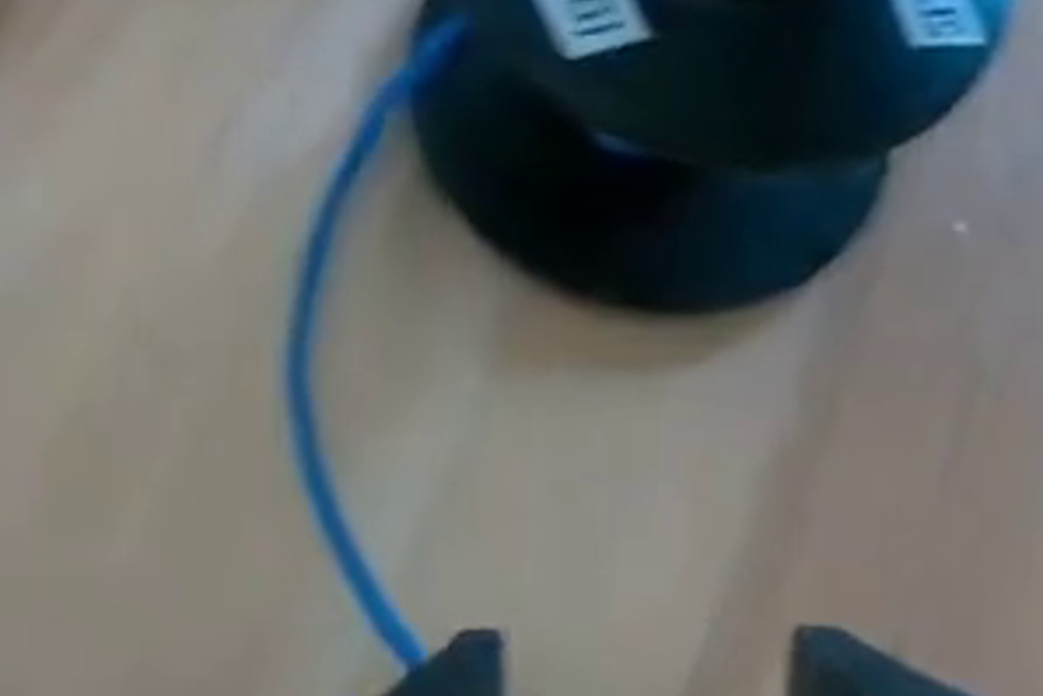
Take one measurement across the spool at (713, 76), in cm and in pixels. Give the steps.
Actual size ≈ 7.0 cm
Opposite edges: (435, 76), (974, 76)
Size in pixels = 974 − 435 = 539 px
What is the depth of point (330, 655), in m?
0.134
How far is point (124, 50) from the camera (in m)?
0.154
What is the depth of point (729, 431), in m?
0.149
